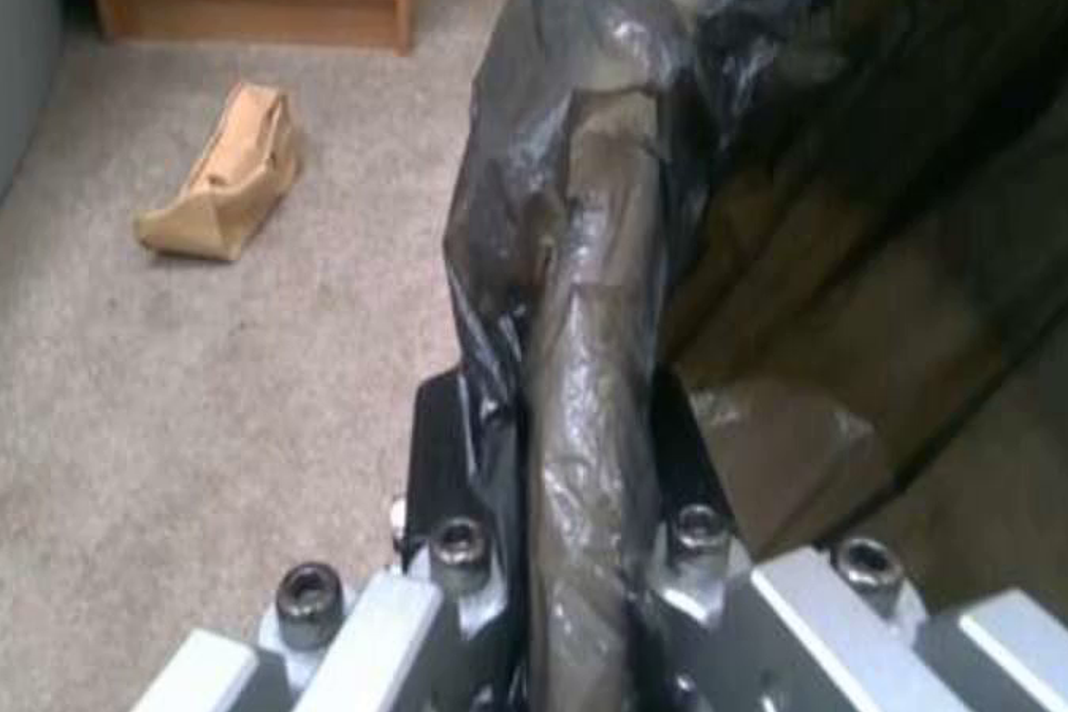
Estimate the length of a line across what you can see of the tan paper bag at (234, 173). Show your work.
True size ≈ 17.0 cm
Edge pixels: (176, 253), (287, 103)
Apparent size = √((287 − 176)² + (253 − 103)²) = 187 px
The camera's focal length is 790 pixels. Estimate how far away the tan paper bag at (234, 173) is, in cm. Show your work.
Distance from the camera = focal length × true size ÷ apparent size = 790 × 17.0 ÷ 187 = 71.8 cm
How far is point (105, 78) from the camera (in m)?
0.928
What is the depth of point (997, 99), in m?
0.186
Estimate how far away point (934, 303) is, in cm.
21.5
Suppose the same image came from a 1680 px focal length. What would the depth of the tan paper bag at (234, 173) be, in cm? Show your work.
Distance from the camera = focal length × true size ÷ apparent size = 1680 × 17.0 ÷ 187 = 152.7 cm
